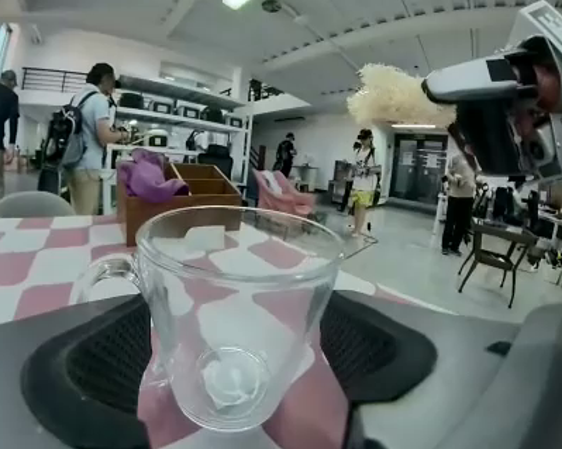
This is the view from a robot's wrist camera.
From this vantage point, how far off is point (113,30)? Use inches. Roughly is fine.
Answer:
60 in.
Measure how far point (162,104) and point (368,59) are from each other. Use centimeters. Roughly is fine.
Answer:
Around 332 cm.
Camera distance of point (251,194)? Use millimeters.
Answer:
I'd say 3440 mm.
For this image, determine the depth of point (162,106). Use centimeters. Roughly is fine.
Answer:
Looks like 207 cm.
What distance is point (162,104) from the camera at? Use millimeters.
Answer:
That's 2065 mm.
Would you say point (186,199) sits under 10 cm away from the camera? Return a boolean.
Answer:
False
